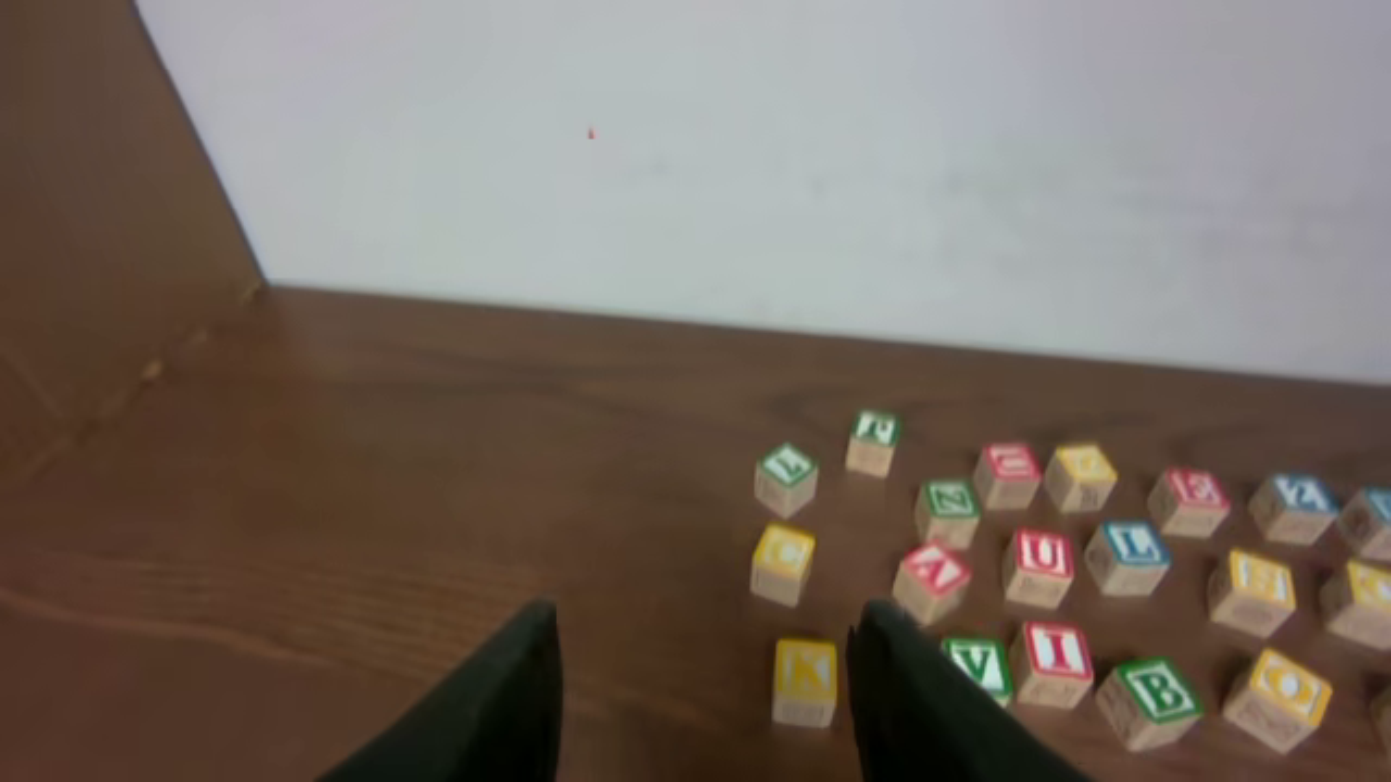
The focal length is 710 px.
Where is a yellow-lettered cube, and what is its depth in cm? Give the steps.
Location: (805, 676)
Opposite edges: (803, 726), (807, 642)
Size in the image = √((807 - 803)² + (726 - 642)²) = 84 px
Real size ≈ 4.2 cm
Distance = focal length · real size / size in the image = 710 · 4.2 / 84 = 35.5 cm
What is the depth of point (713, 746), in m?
0.355
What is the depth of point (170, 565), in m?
0.439
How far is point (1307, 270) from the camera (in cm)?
51.3
